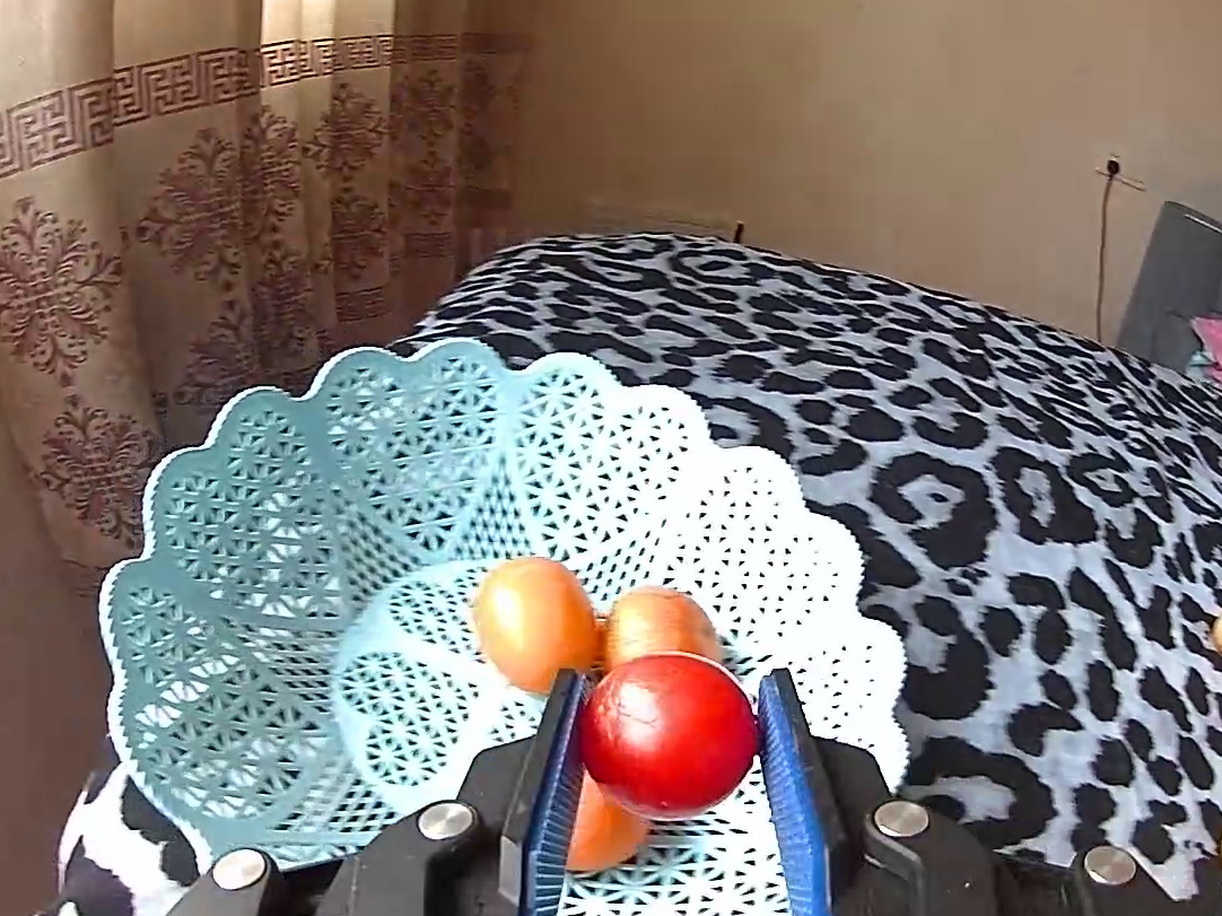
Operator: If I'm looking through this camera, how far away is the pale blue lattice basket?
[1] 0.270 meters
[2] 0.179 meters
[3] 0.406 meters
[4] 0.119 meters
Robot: 2
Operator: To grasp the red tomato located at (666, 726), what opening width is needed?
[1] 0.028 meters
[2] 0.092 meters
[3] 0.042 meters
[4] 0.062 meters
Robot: 1
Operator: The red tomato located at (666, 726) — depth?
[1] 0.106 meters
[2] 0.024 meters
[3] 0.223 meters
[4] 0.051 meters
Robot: 1
